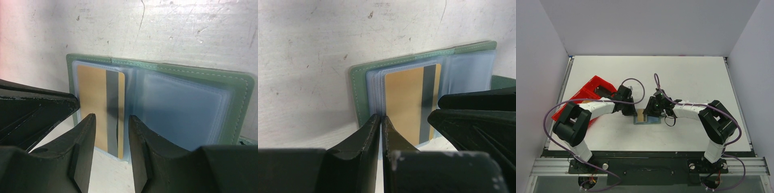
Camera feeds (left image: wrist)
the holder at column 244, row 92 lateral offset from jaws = 3.2 inches right
